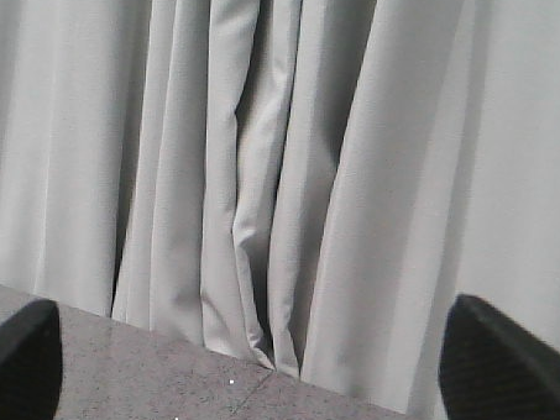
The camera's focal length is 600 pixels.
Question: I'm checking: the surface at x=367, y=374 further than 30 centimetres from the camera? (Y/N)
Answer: Y.

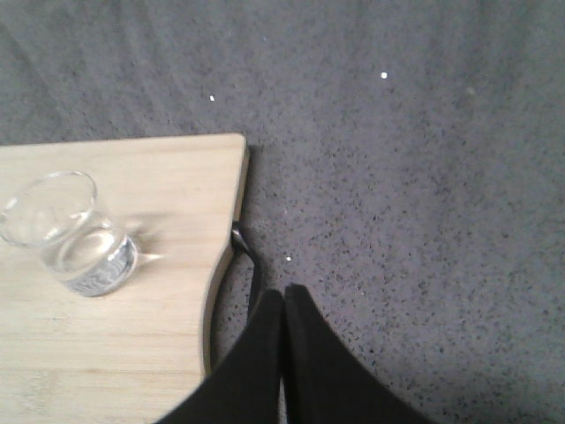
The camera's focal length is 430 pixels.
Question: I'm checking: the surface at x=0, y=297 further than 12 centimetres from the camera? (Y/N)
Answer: Y.

